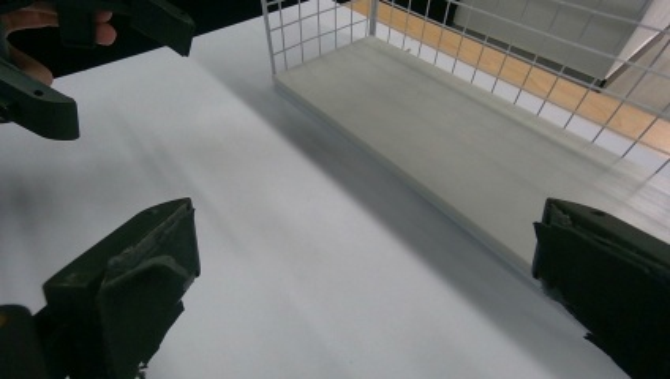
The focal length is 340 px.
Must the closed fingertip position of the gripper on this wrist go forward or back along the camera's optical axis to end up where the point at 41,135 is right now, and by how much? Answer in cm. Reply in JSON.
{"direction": "forward", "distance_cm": 2.6}

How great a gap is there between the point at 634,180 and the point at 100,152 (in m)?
0.464

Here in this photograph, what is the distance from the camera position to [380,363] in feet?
0.663

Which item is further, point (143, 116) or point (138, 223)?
point (143, 116)

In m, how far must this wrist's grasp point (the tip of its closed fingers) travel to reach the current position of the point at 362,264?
0.142

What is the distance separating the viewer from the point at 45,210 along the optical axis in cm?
27.6

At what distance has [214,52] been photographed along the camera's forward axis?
17.49 inches

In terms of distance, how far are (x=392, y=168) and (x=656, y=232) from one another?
0.628ft

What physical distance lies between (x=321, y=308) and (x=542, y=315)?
0.143m

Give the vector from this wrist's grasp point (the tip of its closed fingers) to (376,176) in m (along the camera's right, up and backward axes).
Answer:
(0.028, 0.018, -0.189)

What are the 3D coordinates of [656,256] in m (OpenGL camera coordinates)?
(0.059, -0.012, -0.062)

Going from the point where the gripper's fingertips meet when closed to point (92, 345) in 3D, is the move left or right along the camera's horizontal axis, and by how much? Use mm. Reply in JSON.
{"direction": "left", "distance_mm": 48}

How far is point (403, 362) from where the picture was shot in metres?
0.203

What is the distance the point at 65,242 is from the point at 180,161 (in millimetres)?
106

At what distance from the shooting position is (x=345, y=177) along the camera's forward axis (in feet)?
0.986

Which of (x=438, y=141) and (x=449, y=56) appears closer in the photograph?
(x=438, y=141)

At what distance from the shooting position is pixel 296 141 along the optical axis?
332 millimetres

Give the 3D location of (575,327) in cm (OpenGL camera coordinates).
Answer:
(15.2, -8.7, -21.4)

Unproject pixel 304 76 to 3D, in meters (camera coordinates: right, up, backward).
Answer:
(-0.033, 0.125, -0.380)

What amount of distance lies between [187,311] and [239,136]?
0.571ft

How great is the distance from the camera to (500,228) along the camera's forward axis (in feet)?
0.804

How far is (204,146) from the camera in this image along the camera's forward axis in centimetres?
32.7

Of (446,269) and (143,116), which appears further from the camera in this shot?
(143,116)

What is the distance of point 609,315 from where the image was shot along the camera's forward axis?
0.226ft

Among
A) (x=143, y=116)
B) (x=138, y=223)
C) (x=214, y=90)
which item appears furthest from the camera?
(x=214, y=90)

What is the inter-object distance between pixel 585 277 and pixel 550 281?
0.034 feet

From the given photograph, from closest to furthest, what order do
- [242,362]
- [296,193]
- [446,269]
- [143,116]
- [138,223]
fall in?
1. [138,223]
2. [242,362]
3. [446,269]
4. [296,193]
5. [143,116]
